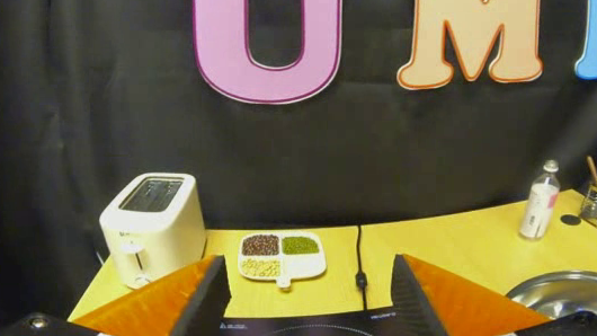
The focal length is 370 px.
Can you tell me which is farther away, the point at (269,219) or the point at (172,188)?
Looks like the point at (269,219).
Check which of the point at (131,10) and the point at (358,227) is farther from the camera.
The point at (358,227), it's more distant.
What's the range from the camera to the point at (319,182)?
About 0.698 metres.
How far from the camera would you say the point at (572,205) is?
Looks like 0.703 metres.
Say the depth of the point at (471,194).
I'd say 0.742 metres.
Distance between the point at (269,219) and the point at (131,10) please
Just about 0.531 metres.
